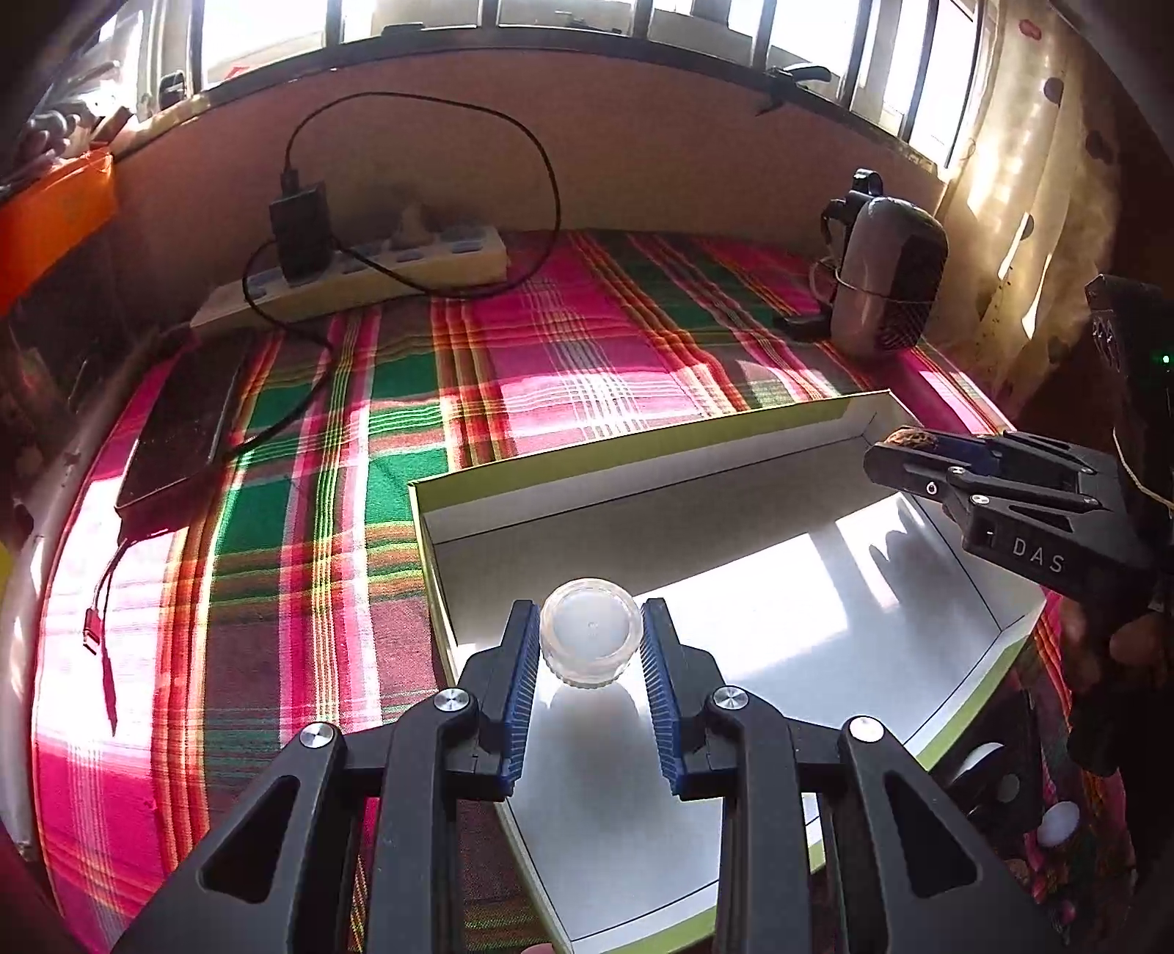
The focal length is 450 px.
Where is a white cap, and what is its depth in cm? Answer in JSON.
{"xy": [588, 624], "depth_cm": 11.2}
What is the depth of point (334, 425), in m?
0.196
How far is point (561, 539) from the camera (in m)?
0.166
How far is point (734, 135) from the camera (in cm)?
34.1
